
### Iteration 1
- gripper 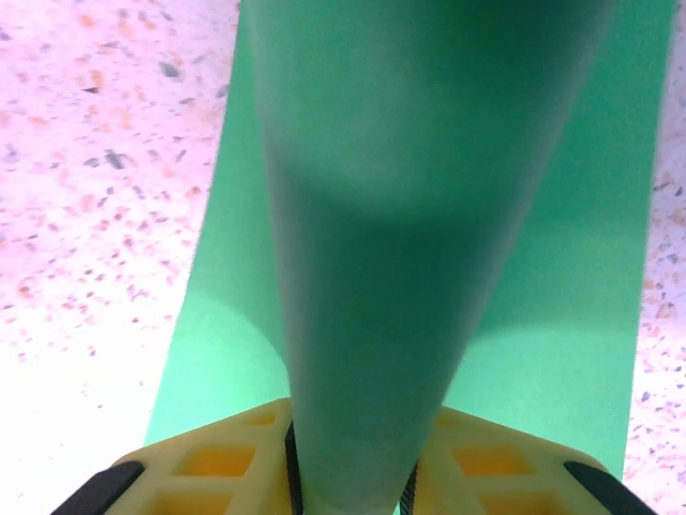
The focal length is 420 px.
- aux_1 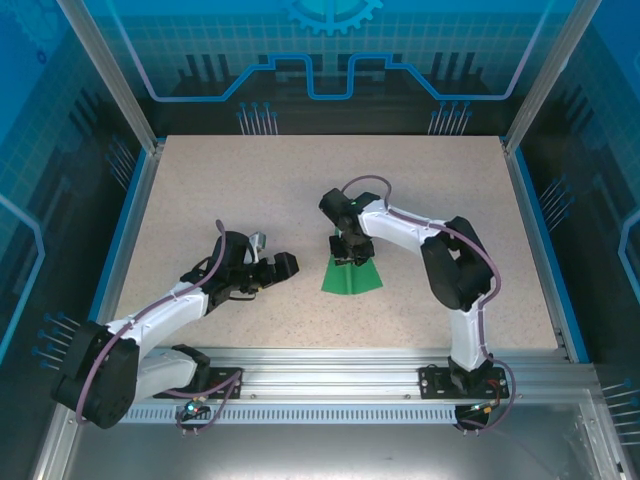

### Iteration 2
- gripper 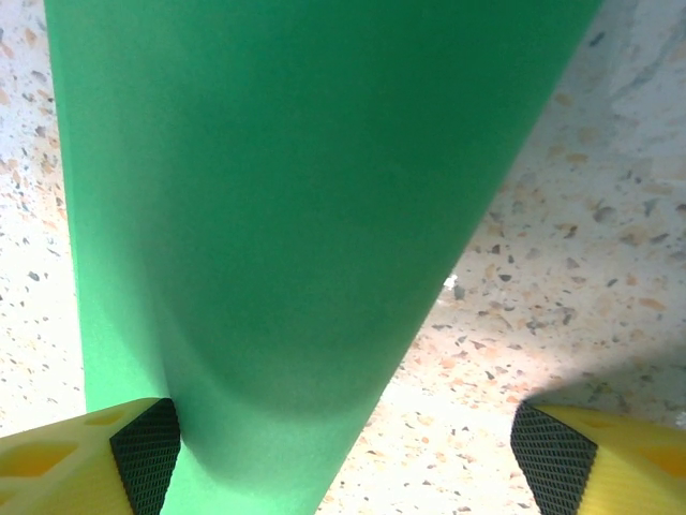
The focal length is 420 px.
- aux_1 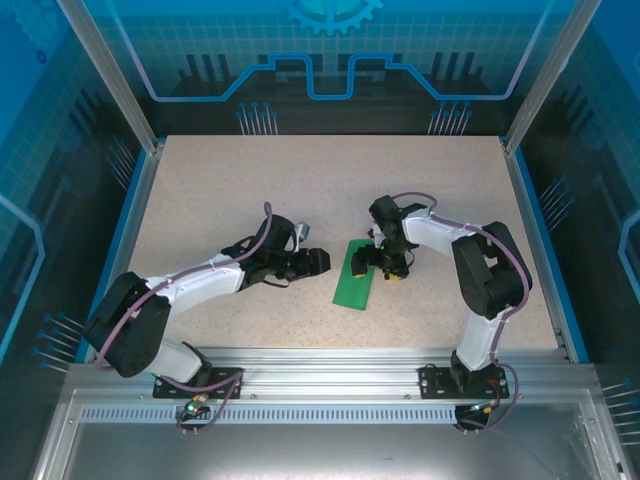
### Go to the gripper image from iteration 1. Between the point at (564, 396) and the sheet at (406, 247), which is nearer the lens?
sheet at (406, 247)

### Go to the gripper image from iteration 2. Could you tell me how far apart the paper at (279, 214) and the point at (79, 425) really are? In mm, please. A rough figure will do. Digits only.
52

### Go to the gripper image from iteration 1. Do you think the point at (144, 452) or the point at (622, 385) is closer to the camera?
point at (144, 452)

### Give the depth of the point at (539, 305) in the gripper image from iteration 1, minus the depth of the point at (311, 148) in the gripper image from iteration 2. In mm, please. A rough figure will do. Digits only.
37

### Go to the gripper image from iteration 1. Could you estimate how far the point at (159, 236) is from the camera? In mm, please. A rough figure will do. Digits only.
110

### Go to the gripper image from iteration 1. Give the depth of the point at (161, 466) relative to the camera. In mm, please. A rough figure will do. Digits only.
61

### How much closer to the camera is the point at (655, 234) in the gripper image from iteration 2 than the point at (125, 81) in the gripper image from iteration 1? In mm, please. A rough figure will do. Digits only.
32

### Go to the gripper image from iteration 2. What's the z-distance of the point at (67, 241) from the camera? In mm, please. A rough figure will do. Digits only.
106

